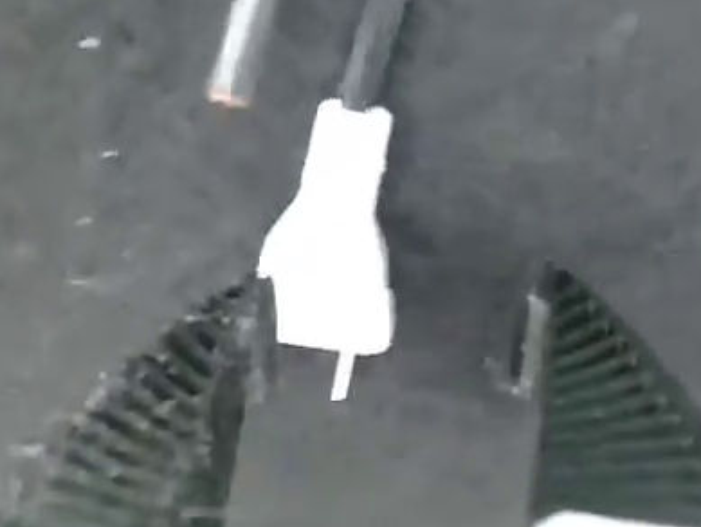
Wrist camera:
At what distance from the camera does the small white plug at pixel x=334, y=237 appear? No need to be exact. About 12 cm
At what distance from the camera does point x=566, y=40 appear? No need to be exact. About 11 cm
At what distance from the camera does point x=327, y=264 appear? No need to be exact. About 12 cm
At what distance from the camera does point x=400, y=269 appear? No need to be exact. About 14 cm
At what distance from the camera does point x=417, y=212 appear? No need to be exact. About 13 cm
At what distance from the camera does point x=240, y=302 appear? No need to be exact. About 12 cm
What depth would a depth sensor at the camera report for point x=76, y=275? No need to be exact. About 14 cm
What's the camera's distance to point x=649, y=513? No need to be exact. About 9 cm
